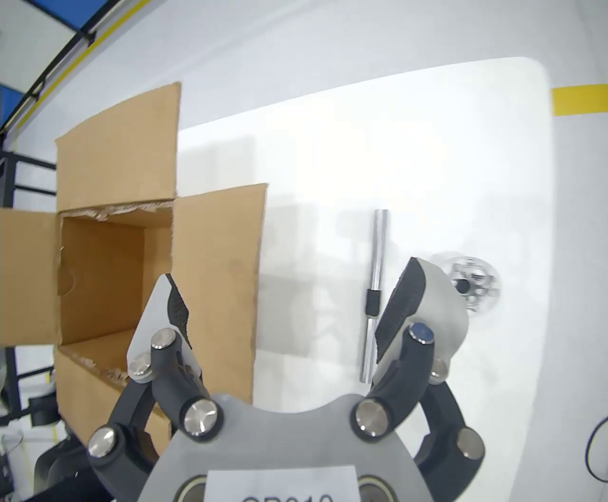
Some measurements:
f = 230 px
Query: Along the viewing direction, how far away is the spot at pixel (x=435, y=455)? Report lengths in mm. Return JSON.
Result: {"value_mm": 65}
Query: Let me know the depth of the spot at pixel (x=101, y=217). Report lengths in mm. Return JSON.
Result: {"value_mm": 332}
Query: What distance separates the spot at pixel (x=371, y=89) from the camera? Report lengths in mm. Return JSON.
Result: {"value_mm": 311}
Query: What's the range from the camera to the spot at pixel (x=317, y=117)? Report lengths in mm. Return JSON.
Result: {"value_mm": 343}
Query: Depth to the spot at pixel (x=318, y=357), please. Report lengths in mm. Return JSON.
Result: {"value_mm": 335}
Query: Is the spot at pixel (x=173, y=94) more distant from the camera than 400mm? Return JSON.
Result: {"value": false}
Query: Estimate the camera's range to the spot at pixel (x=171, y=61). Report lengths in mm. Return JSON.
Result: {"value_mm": 1462}
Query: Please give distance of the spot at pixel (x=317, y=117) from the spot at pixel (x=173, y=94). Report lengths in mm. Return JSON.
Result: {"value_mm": 196}
